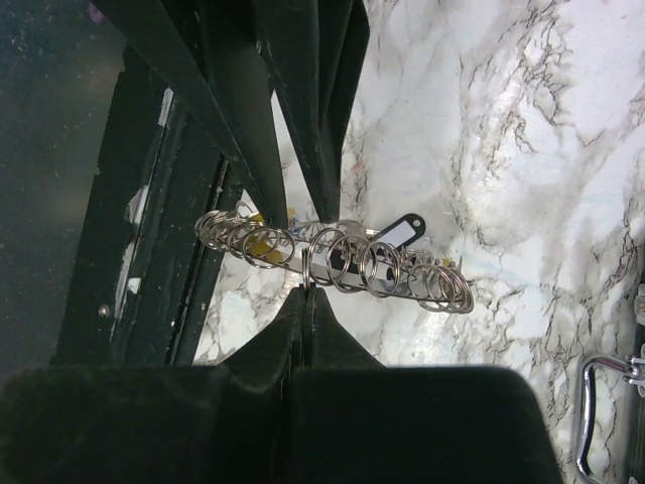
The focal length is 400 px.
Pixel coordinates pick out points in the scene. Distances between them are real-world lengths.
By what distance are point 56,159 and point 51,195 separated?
0.036 m

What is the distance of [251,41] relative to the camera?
0.150 metres

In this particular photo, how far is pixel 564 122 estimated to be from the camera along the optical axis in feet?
0.962

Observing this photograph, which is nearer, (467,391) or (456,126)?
(467,391)

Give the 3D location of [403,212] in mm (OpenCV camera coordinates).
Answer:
(64, -26, 324)

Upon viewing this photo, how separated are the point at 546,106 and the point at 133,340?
420 millimetres

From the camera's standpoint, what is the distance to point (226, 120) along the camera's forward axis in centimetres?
12.4

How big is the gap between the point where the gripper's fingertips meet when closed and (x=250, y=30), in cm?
10.3

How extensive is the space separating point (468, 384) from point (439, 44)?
0.334 m

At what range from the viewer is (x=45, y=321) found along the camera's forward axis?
41.0 centimetres

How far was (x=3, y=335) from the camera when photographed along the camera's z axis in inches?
16.71

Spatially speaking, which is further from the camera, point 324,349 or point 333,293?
point 333,293

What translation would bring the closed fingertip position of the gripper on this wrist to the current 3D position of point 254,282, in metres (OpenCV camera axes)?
(-0.058, 0.015, 0.209)

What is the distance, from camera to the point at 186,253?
1.223 ft

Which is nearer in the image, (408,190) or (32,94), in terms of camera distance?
(408,190)

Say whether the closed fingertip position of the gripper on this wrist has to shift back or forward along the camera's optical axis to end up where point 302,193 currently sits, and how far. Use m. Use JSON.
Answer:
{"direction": "forward", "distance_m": 0.192}

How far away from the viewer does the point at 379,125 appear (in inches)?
12.76

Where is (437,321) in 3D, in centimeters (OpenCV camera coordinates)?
(9.2, 6.3, 32.3)

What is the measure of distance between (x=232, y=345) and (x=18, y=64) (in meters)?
0.358

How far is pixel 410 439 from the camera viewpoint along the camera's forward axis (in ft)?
0.099

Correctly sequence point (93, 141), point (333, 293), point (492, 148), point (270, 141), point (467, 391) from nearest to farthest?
point (467, 391)
point (270, 141)
point (492, 148)
point (333, 293)
point (93, 141)

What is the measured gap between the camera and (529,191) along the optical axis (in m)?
0.302

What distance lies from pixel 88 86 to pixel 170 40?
348mm

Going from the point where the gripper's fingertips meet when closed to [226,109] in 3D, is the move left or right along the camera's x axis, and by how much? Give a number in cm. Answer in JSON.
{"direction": "left", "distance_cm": 2.5}

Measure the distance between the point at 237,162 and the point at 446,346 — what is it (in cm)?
25.5

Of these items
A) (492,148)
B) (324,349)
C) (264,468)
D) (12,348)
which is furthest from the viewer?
(12,348)

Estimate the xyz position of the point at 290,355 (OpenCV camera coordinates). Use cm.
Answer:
(-0.8, 2.4, 8.7)
